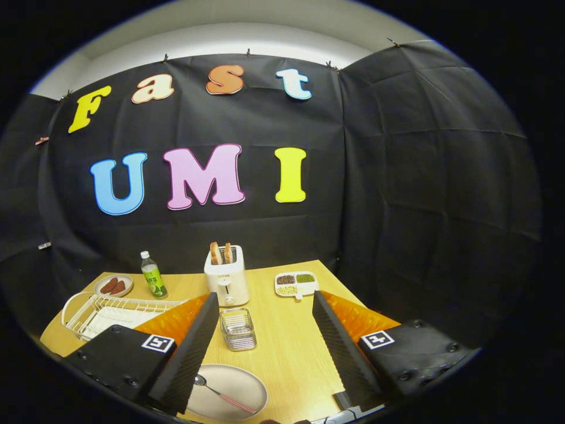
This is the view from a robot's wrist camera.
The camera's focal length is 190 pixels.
Question: Please tell me the depth of pixel (x=125, y=261) as seen from the camera.
Answer: Approx. 69.9 centimetres.

Question: Check whether the distance from the camera to pixel (x=325, y=270) exceeds 54 centimetres. Reply YES or NO.
Answer: YES.

Question: distance from camera to pixel (x=244, y=353)?
Answer: Approx. 33.0 centimetres.

